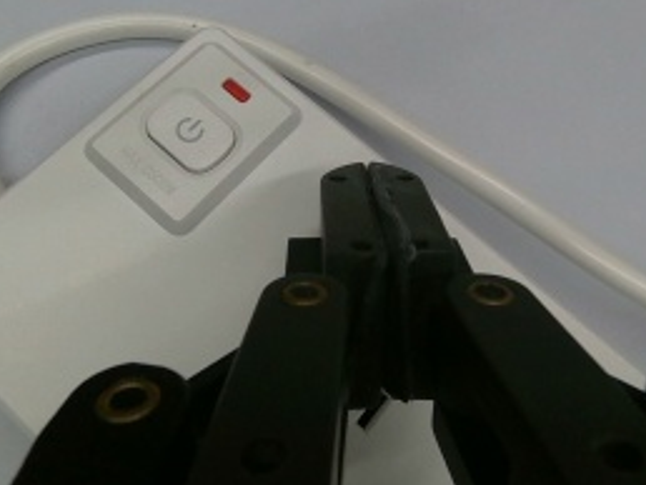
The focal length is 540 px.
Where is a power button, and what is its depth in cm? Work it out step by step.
Position in the image: (189, 128)
Opposite edges: (161, 103), (219, 162)
Apparent size = √((219 - 161)² + (162 - 103)²) = 83 px
Actual size ≈ 1.8 cm
Depth = focal length · actual size / apparent size = 540 · 1.8 / 83 = 11.7 cm
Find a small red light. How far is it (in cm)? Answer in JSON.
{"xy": [231, 86], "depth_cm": 11.9}
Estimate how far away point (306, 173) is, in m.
0.12
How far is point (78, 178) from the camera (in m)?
0.11
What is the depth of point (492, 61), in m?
0.15
